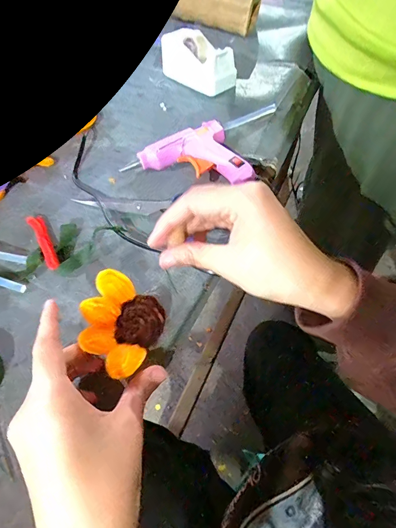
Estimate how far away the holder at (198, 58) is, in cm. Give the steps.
Edges: (160, 42), (236, 80)
Actual size ≈ 10.8 cm
Apparent size = √((236 − 160)² + (80 − 42)²) = 85 px
Focal length ≈ 330 px
Distance from the camera = focal length × actual size / apparent size = 330 × 10.8 / 85 = 41.9 cm
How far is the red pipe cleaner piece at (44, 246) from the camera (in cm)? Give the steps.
Edges: (32, 216), (56, 269)
Actual size ≈ 5.6 cm
Apparent size = √((56 − 32)² + (269 − 216)²) = 58 px
Distance from the camera = focal length × actual size / apparent size = 330 × 5.6 / 58 = 31.9 cm
